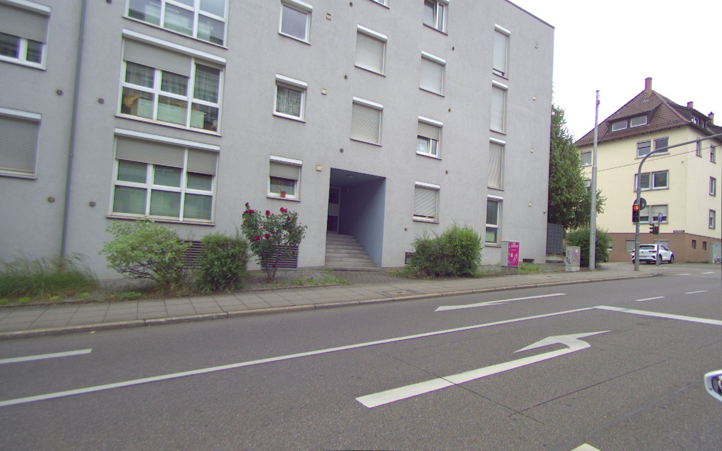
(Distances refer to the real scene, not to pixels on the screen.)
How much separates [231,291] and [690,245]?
127 feet

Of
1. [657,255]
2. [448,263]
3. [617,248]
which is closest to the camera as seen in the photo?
[448,263]

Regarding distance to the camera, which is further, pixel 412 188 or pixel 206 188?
pixel 412 188

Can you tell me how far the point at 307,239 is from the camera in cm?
1330

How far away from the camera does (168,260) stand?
29.3 feet

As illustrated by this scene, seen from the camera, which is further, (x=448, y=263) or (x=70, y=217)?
(x=448, y=263)

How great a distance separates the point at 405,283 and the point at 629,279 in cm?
887

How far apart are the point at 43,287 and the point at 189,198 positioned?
14.4 ft

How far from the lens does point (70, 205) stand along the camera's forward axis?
9852mm

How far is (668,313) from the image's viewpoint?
23.8ft

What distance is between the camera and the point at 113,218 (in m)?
10.3

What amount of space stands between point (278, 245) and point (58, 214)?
6010 millimetres

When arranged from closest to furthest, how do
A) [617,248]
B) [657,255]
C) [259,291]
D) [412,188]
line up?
[259,291] < [412,188] < [657,255] < [617,248]

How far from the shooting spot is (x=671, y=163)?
31803 millimetres

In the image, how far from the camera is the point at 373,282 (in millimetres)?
11208

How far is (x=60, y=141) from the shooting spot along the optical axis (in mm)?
9750

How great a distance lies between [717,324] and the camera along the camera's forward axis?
6.28m

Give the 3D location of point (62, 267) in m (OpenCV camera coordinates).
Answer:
(-7.25, 0.90, 8.93)

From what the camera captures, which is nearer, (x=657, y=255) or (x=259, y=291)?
(x=259, y=291)

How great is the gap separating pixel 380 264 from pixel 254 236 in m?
5.93

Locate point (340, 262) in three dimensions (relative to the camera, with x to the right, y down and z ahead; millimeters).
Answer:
(-902, 1256, 14347)

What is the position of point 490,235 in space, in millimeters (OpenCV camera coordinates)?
(6402, 339, 18721)

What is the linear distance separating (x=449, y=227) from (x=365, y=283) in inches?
179
